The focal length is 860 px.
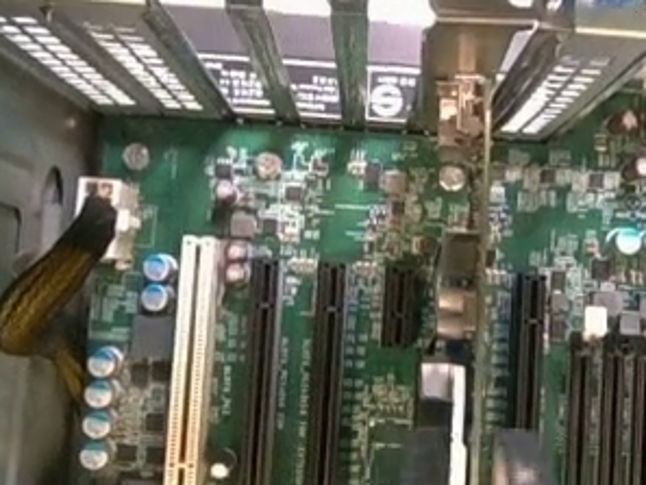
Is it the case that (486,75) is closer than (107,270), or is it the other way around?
(486,75)

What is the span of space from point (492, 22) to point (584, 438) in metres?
0.148

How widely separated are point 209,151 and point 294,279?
0.049 meters

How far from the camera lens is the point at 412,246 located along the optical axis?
0.270m

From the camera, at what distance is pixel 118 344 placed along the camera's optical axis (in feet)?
0.893

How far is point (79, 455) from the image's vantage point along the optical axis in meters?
0.268

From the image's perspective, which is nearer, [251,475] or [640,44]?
[640,44]

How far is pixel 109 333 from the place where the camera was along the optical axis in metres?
0.273

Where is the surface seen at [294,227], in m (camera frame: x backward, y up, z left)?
(-0.273, 0.005, 0.008)

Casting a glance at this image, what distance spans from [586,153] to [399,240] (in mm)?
67

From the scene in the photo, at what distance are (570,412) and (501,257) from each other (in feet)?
0.173

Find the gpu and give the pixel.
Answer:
[457,353]

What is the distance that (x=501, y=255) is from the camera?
269mm

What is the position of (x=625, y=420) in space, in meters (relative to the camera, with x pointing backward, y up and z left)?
(-0.261, -0.056, -0.095)

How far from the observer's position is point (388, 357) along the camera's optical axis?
0.268m

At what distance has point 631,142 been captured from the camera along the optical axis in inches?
10.57

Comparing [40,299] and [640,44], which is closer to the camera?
[640,44]

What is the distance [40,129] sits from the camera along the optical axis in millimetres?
247
